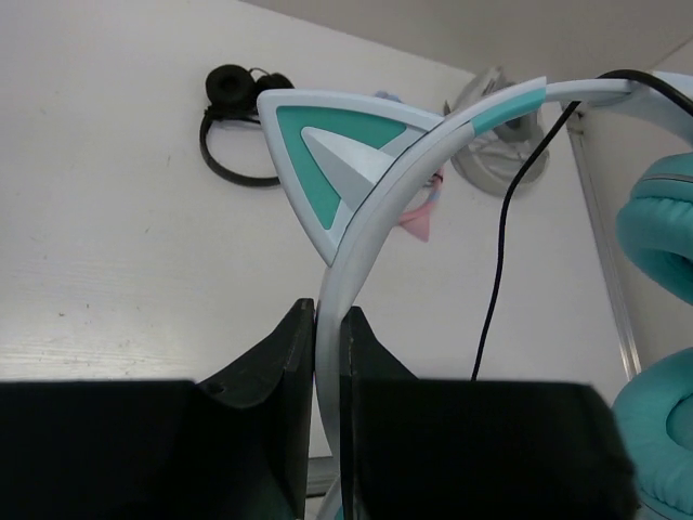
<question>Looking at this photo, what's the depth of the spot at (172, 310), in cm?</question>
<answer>Somewhere near 50.4cm.</answer>
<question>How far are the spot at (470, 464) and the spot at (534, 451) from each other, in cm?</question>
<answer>About 0.5cm apart.</answer>
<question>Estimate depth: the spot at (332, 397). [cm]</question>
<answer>12.8cm, roughly.</answer>
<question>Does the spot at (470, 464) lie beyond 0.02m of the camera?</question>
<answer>Yep.</answer>
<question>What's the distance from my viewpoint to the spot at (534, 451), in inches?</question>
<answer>The spot at (534, 451) sits about 1.2in away.</answer>
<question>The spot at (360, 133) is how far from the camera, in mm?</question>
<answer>Approximately 121mm.</answer>
